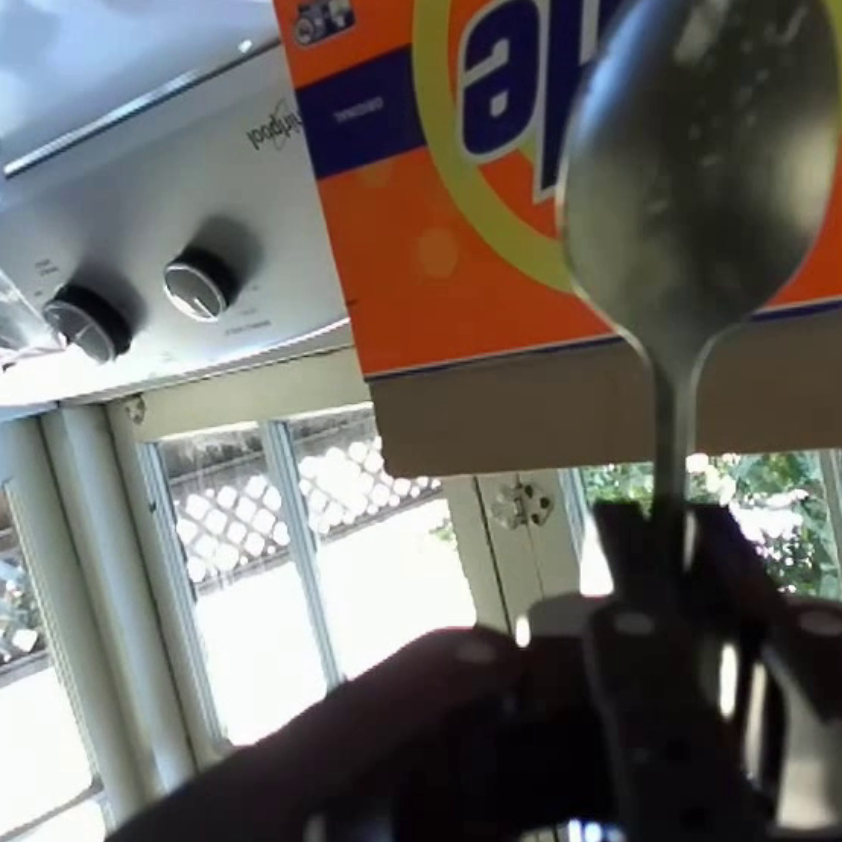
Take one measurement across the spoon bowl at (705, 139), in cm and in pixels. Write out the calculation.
Actual size ~ 3.6 cm
Edges: (567, 127), (813, 242)
Apparent size = sqrt((813 - 567)**2 + (242 - 127)**2) = 272 px
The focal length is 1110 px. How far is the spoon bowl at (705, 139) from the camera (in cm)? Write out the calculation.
Depth = focal length * actual size / apparent size = 1110 * 3.6 / 272 = 14.7 cm
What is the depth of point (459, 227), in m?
0.333
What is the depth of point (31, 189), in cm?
81.0
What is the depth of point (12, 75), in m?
0.587
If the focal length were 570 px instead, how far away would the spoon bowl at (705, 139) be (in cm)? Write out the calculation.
Depth = focal length * actual size / apparent size = 570 * 3.6 / 272 = 7.5 cm
